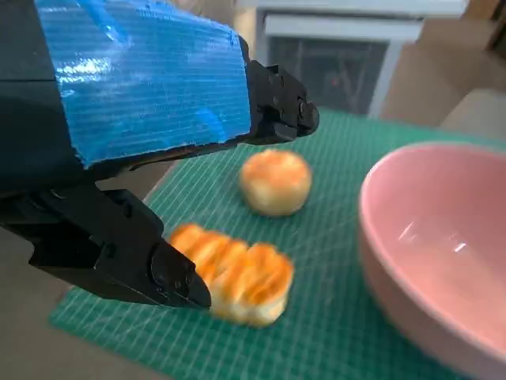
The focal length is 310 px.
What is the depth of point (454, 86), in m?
2.234
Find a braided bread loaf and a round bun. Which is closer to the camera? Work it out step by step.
Braided bread loaf: pixel (248, 280), depth ≈ 23.6 cm
Round bun: pixel (274, 178), depth ≈ 31.6 cm
Comparison: 23.6 < 31.6
Closer to the camera: braided bread loaf
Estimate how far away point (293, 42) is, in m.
1.413
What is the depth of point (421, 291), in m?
0.268
